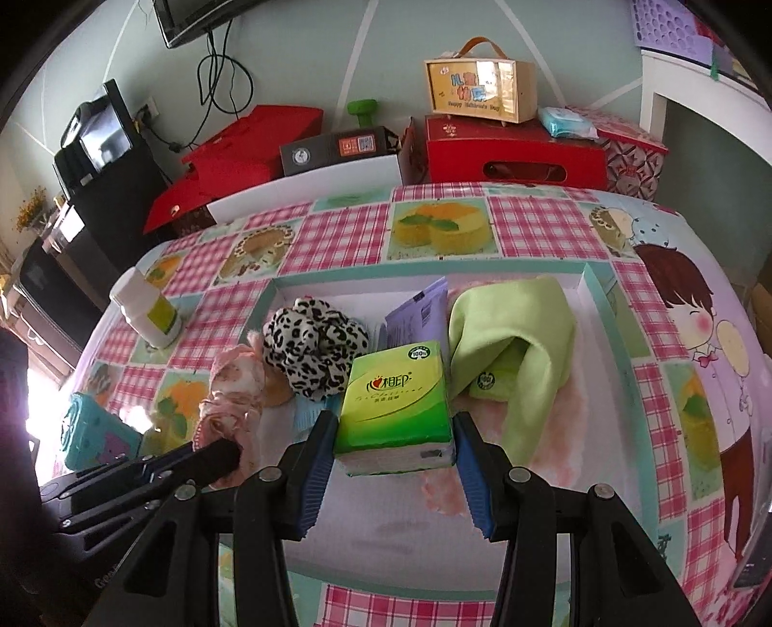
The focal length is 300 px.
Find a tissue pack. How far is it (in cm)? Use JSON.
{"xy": [395, 418], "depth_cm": 11.3}
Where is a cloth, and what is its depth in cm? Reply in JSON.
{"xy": [312, 342], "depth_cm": 17.7}
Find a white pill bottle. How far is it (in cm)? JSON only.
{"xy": [148, 312], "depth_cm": 26.2}
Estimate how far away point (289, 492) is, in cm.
7.3
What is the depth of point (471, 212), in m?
0.322
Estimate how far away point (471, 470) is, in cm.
9.0
